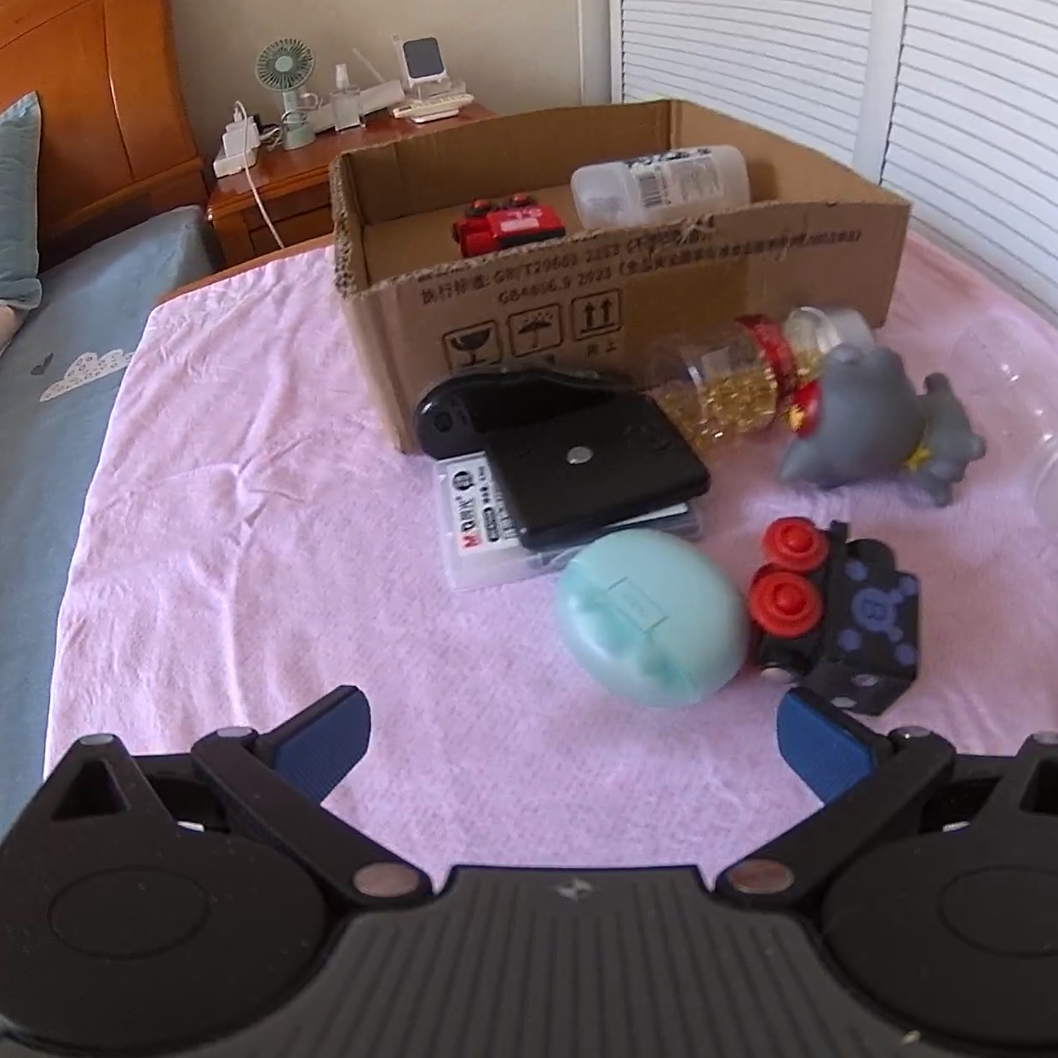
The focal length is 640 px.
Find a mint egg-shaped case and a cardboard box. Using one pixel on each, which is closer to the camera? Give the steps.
Mint egg-shaped case: pixel (650, 623), depth ≈ 17.0 cm
Cardboard box: pixel (829, 252), depth ≈ 24.0 cm
Comparison: 17.0 < 24.0
Answer: mint egg-shaped case
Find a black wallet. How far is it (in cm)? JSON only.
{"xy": [599, 474], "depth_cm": 21.0}
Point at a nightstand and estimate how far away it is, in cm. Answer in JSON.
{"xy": [309, 175], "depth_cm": 73.7}
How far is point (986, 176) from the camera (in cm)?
45.2
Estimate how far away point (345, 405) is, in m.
0.27
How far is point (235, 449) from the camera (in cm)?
26.0
